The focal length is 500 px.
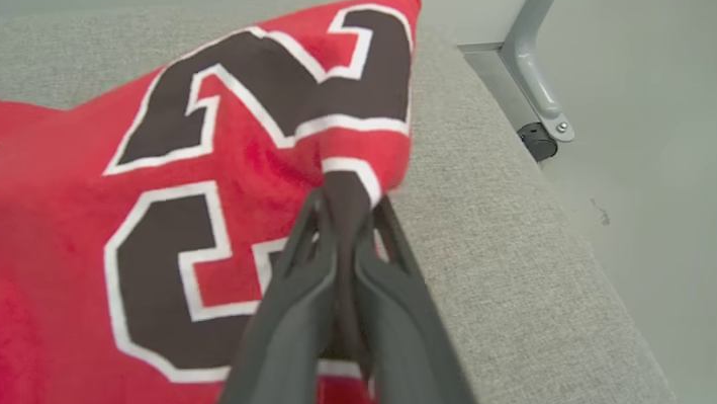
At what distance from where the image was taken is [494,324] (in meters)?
0.23

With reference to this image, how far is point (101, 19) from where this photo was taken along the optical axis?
0.28m

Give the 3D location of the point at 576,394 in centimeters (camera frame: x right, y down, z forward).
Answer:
(9.0, 7.9, 21.7)

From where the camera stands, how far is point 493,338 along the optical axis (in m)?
0.22

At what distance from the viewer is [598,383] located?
222 millimetres

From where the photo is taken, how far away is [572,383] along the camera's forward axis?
0.22 meters

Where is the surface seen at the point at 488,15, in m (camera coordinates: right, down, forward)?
(0.203, -0.290, 0.765)

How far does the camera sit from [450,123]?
0.30m

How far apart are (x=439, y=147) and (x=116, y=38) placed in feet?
0.65

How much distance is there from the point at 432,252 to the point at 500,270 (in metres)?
0.03

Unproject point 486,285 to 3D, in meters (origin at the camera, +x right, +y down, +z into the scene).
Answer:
(0.059, 0.037, 0.237)

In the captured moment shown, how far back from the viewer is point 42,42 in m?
0.26

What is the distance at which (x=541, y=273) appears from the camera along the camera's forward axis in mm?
247

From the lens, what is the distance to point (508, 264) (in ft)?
0.81
